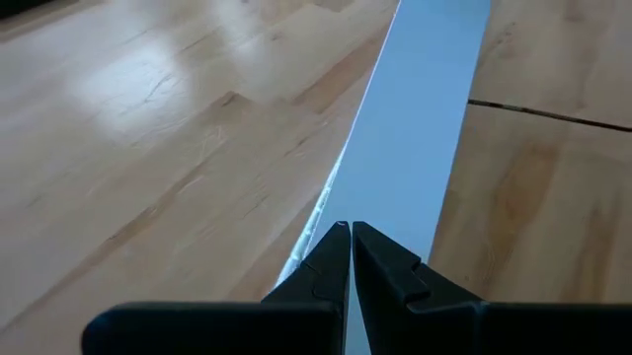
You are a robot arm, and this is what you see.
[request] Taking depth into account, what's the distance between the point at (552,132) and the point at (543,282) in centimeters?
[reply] 14.2 cm
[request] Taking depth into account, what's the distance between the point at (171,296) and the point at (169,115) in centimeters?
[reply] 16.2 cm
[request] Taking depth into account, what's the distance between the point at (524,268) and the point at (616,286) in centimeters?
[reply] 5.3 cm
